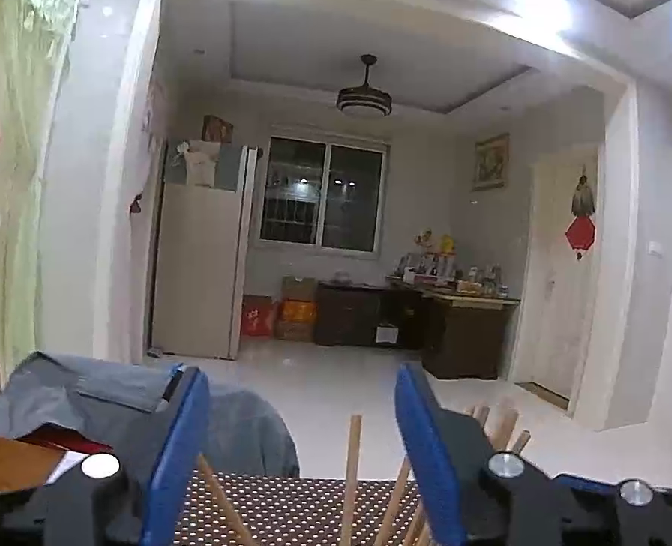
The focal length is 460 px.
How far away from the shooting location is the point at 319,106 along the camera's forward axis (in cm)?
482.8

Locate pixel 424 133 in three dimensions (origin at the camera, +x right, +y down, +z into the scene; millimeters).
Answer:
(1046, -1607, 5114)

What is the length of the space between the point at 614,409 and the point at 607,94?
232.4 centimetres

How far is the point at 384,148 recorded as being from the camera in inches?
198.86

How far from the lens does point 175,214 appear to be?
345.1 cm

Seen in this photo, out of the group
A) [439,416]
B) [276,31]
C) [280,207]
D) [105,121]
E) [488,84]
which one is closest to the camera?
[439,416]

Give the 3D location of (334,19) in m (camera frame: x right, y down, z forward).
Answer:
(0.015, -1.887, 3.084)

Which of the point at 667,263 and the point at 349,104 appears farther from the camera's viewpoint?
the point at 349,104

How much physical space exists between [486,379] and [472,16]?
300.7 cm

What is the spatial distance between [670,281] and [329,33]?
3.298 metres

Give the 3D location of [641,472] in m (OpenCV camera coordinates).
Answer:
(1.826, 1.175, 2.098)

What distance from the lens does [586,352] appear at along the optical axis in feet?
10.057

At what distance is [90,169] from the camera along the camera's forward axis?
77.18 inches

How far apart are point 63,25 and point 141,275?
180.2 cm

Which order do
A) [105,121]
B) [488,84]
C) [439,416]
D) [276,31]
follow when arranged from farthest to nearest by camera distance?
[488,84] → [276,31] → [105,121] → [439,416]

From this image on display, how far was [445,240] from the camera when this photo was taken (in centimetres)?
518.2

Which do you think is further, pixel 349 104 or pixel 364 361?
pixel 364 361

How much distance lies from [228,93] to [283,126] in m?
0.692

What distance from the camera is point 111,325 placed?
6.920 ft

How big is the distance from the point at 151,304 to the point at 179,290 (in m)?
0.256

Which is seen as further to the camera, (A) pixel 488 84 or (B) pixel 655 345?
(A) pixel 488 84

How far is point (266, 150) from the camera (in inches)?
187.29

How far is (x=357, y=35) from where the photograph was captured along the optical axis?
3.311 metres
